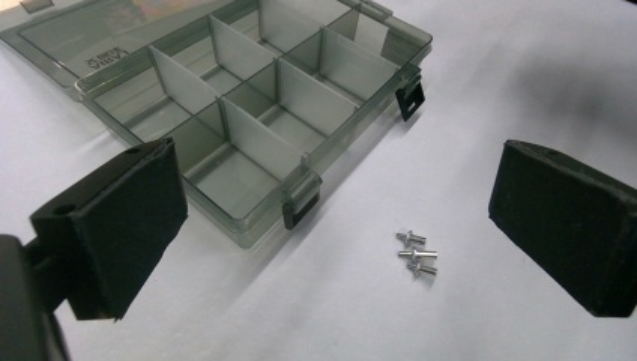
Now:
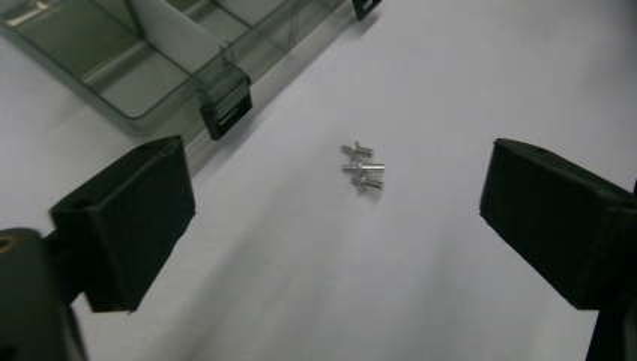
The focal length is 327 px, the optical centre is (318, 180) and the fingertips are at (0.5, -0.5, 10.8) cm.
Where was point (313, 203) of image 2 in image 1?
[374, 287]
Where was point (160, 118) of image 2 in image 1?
[255, 218]
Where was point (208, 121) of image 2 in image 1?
[286, 215]
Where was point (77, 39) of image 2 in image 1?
[177, 142]
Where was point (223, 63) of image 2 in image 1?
[301, 169]
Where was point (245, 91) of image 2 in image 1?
[317, 189]
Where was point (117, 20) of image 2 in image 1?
[209, 127]
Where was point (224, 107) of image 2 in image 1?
[301, 204]
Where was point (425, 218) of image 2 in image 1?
[478, 304]
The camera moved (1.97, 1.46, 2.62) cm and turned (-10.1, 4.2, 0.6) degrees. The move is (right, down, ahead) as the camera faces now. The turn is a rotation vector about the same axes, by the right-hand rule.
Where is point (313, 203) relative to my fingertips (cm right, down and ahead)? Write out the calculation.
Match in image 1: (374, 287)
Lens distortion: small
Without the rotation = (374, 287) rotated by (10.1, -4.2, -0.6) degrees = (349, 225)
Disparity in x = 349 − 313 = 36 px
Pixels from centre = 349 − 318 = 31 px
Depth = (focal length × move right − pixels from centre × move ahead) ÷ disparity = (327 × 1.97 − 31 × 2.62) ÷ 36 = (644.19 − 81.22) ÷ 36 = 562.97 ÷ 36 = 15.6 cm
Right of the camera = (x − centre x) × depth ÷ focal length = (313 − 318) × 15.6 ÷ 327 = -0.2 cm
Down from the camera = (y − centre y) × depth ÷ focal length = (203 − 180) × 15.6 ÷ 327 = 1.1 cm
Offset = (right, down, depth) − fingertips = (-0.2, 1.1, 15.6) − (0.5, -0.5, 10.8) = (-0.7, 1.6, 4.8) cm
Between the fingers? no
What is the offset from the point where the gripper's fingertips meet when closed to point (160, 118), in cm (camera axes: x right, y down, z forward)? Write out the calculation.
Match in image 1: (255, 218)
Lens distortion: small
Without the rotation = (255, 218) rotated by (10.1, -4.2, -0.6) degrees = (230, 161)
Disparity in x = 230 − 160 = 70 px
Pixels from centre = 230 − 318 = -88 px
Depth = (focal length × move right − pixels from centre × move ahead) ÷ disparity = (327 × 1.97 − (-88) × 2.62) ÷ 70 = (644.19 − (-230.56)) ÷ 70 = 874.75 ÷ 70 = 12.5 cm
Right of the camera = (x − centre x) × depth ÷ focal length = (160 − 318) × 12.5 ÷ 327 = -6.0 cm
Down from the camera = (y − centre y) × depth ÷ focal length = (118 − 180) × 12.5 ÷ 327 = -2.4 cm
Offset = (right, down, depth) − fingertips = (-6.0, -2.4, 12.5) − (0.5, -0.5, 10.8) = (-6.5, -1.9, 1.7) cm
Between the fingers? no
